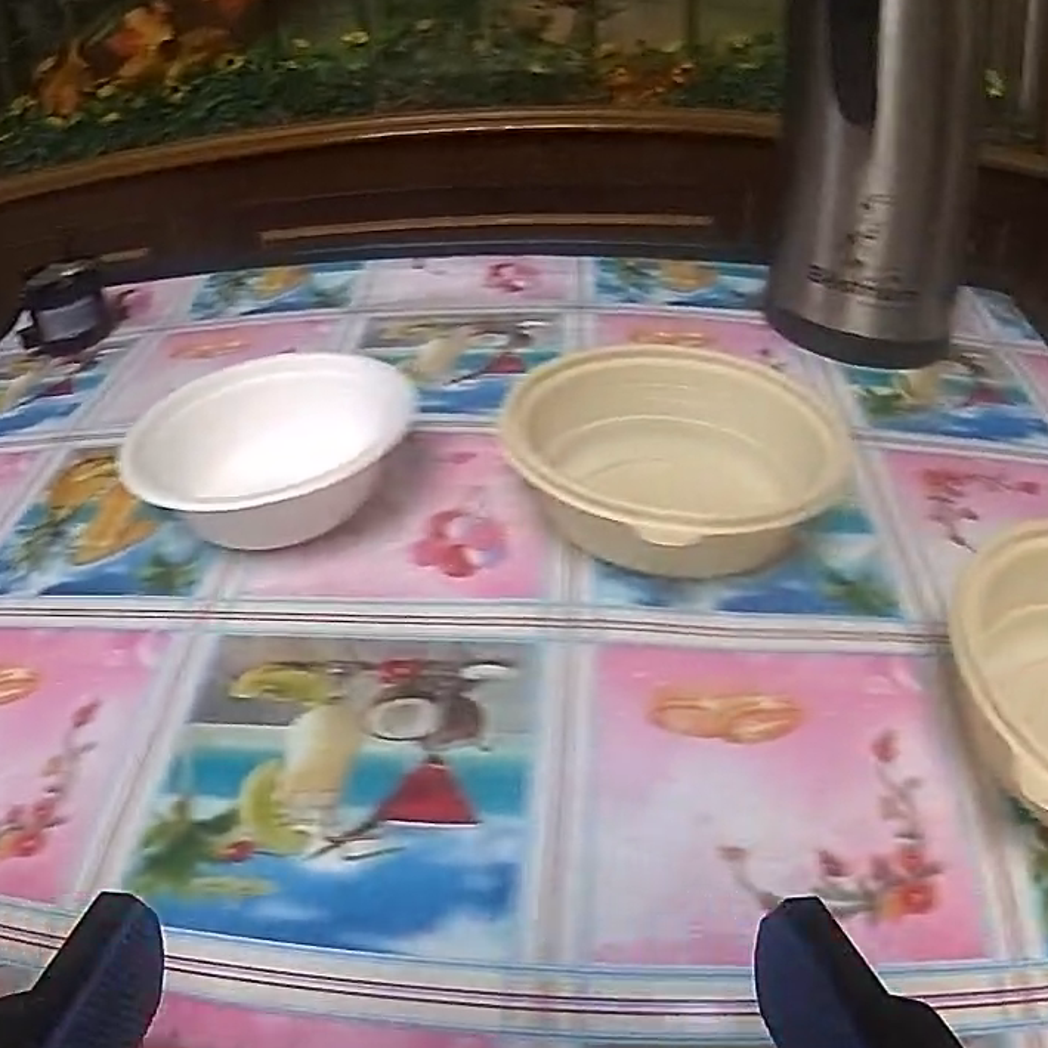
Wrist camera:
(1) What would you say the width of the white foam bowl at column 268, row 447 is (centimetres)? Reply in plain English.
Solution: The physical width of the white foam bowl at column 268, row 447 comes out to 12.5 centimeters.
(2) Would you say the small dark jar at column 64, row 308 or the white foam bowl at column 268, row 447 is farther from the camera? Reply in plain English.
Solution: Ranking the small dark jar at column 64, row 308 and the white foam bowl at column 268, row 447 by depth, the farther comes out as the small dark jar.
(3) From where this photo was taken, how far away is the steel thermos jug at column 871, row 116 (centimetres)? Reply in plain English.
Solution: In camera coordinates, the steel thermos jug at column 871, row 116 has a depth of 37.1 centimeters.
